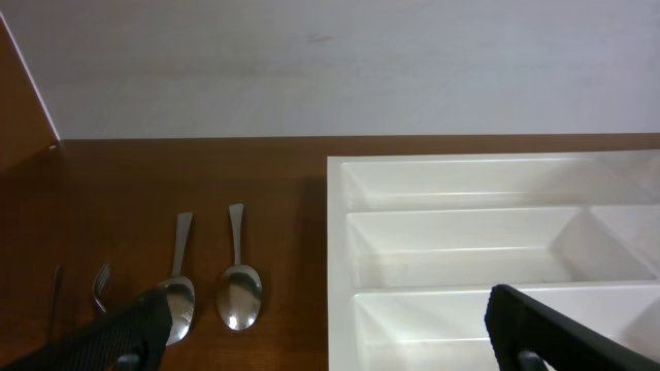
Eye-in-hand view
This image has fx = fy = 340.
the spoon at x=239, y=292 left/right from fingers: 0.081 metres left.
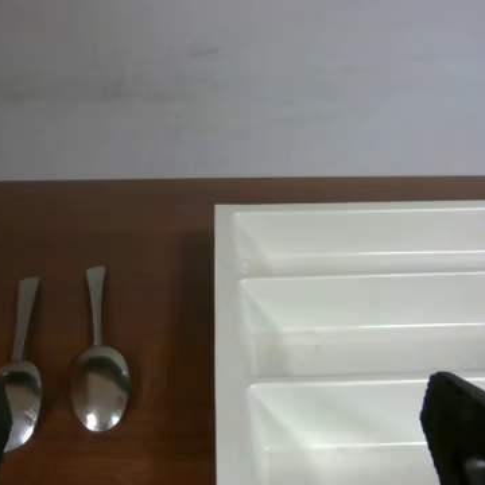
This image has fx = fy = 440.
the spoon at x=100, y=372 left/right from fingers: 0.083 metres left.
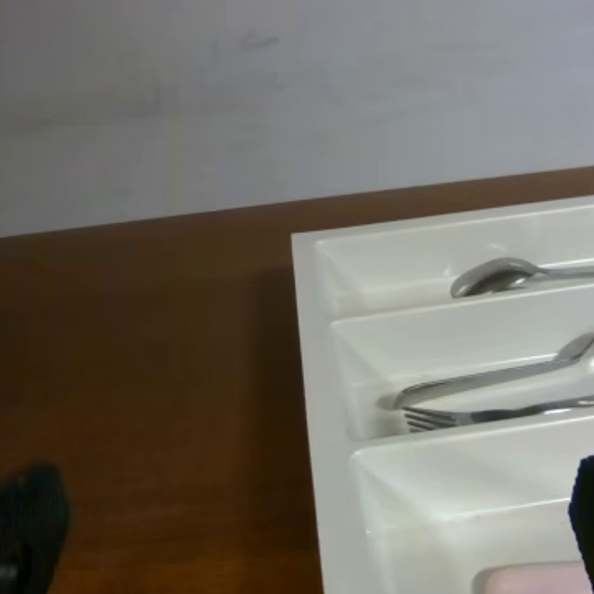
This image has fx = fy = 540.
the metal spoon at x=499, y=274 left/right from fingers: 0.138 metres right.
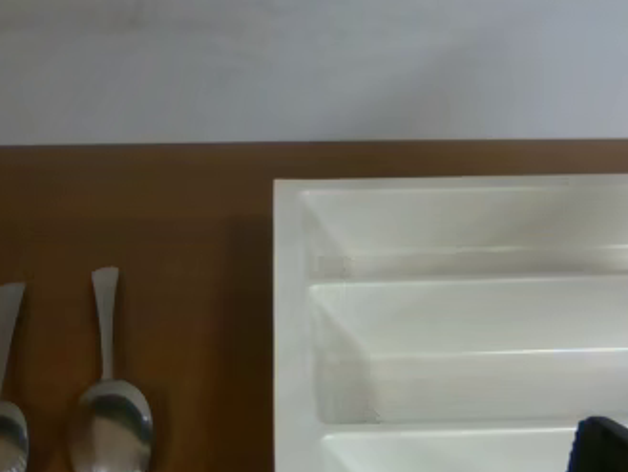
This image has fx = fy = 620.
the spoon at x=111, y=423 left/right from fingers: 0.082 metres left.
